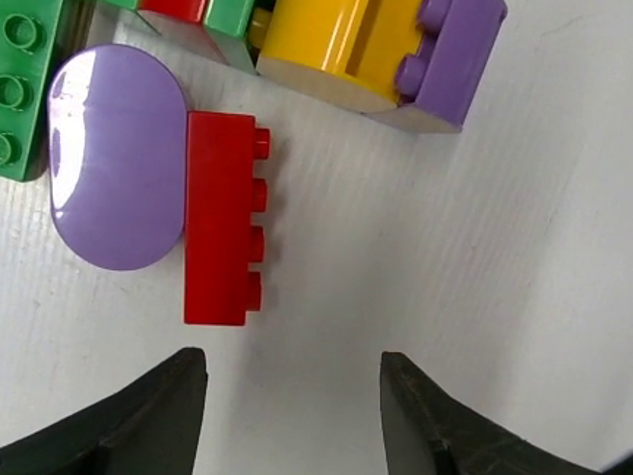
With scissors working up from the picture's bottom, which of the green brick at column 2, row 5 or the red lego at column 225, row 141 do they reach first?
the red lego
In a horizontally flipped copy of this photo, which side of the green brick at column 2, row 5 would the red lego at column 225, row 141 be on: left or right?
left
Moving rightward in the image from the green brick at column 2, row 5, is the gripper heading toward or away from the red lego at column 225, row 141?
toward
